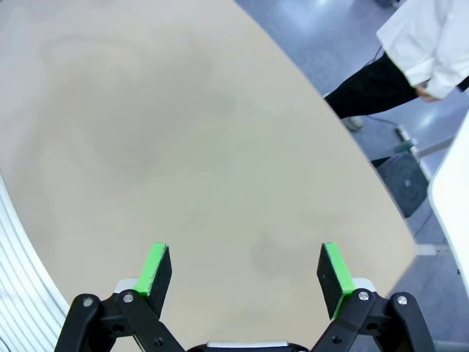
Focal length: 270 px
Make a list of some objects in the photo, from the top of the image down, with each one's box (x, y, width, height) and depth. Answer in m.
- white table: [0, 0, 415, 348]; 0.411 m
- white table: [428, 112, 41, 180]; 0.547 m

